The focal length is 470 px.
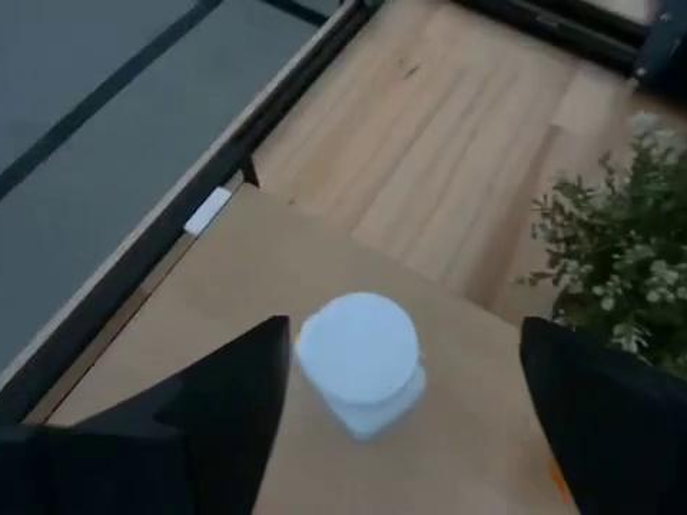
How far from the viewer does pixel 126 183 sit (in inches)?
57.32

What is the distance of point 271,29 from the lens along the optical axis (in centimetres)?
178.4

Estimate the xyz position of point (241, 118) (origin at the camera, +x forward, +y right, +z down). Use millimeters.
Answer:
(471, -101, -139)

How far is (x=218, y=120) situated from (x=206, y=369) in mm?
1618

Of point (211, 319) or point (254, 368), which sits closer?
point (254, 368)

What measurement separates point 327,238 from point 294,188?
0.193 metres

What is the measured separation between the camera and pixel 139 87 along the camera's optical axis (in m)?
1.631

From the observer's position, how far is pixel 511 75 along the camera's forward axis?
20.69 inches

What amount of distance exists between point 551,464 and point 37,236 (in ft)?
4.962

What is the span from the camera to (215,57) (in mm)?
1707

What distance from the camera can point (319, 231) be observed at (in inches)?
10.69

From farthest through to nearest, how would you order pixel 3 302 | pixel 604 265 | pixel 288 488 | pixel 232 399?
pixel 3 302, pixel 604 265, pixel 288 488, pixel 232 399

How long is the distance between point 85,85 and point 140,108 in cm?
22.2

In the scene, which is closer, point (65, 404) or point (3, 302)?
point (65, 404)

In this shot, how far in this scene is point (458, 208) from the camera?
44.7 cm

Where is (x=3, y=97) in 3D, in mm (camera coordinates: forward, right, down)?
(1584, -1113, -524)

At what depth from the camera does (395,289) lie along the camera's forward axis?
0.842 ft

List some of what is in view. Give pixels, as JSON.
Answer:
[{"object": "round white cap", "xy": [358, 344]}]
